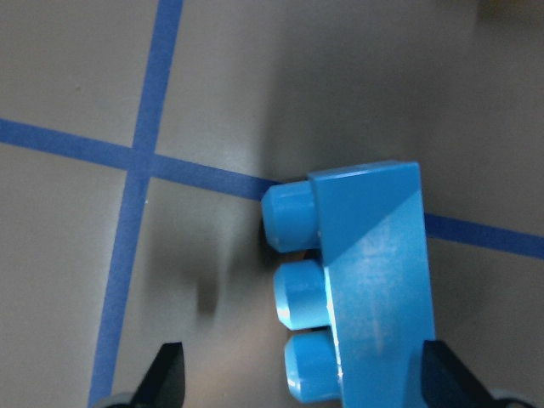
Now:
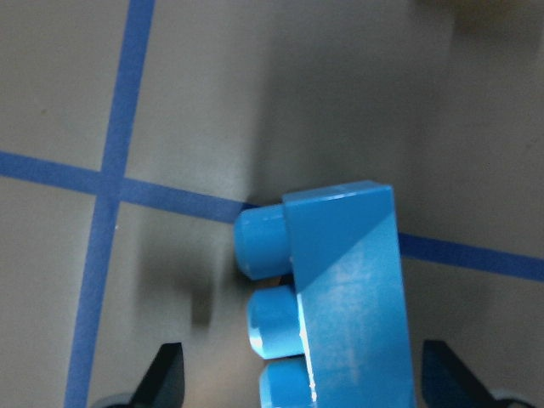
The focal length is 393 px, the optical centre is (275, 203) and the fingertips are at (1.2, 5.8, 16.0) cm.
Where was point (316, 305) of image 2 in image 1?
[343, 277]
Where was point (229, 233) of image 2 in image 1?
[254, 209]
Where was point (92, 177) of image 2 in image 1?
[124, 152]
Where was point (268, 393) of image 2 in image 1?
[294, 363]
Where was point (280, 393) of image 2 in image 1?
[306, 364]
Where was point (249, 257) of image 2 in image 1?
[278, 231]
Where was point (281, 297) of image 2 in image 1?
[308, 270]
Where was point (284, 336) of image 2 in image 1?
[310, 307]
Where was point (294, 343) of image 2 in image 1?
[320, 315]
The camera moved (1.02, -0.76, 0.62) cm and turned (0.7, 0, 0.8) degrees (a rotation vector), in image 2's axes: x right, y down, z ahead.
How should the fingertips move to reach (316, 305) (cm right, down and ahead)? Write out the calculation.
Same point in image 1: (343, 277)
Lens distortion: small
Corrected for the turn = (343, 277) rotated by (-0.7, 0, -0.8) degrees = (344, 281)
Disparity in x = 344 − 316 = 28 px
Pixels from centre = 344 − 275 = 69 px
Depth = (focal length × move right − pixels from centre × move ahead) / disparity = (393 × 1.02 − 69 × 0.62) / 28 = (400.86 − 42.78) / 28 = 358.08 / 28 = 12.8 cm
Right of the camera = (x − centre x) × depth / focal length = (316 − 275) × 12.8 / 393 = 1.3 cm
Down from the camera = (y − centre y) × depth / focal length = (305 − 203) × 12.8 / 393 = 3.3 cm
From the fingertips = (right, down, depth) − fingertips = (1.3, 3.3, 12.8) − (1.2, 5.8, 16.0) = (0.1, -2.5, -3.2) cm
Between the fingers? no
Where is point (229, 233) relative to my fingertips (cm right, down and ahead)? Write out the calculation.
Same point in image 1: (254, 209)
Lens distortion: small
Corrected for the turn = (254, 209) rotated by (-0.7, 0, -0.8) degrees = (254, 214)
Disparity in x = 254 − 229 = 25 px
Pixels from centre = 254 − 275 = -21 px
Depth = (focal length × move right − pixels from centre × move ahead) / disparity = (393 × 1.02 − (-21) × 0.62) / 25 = (400.86 − (-13.02)) / 25 = 413.88 / 25 = 16.6 cm
Right of the camera = (x − centre x) × depth / focal length = (229 − 275) × 16.6 / 393 = -1.9 cm
Down from the camera = (y − centre y) × depth / focal length = (233 − 203) × 16.6 / 393 = 1.3 cm
From the fingertips = (right, down, depth) − fingertips = (-1.9, 1.3, 16.6) − (1.2, 5.8, 16.0) = (-3.1, -4.5, 0.6) cm
Between the fingers? no
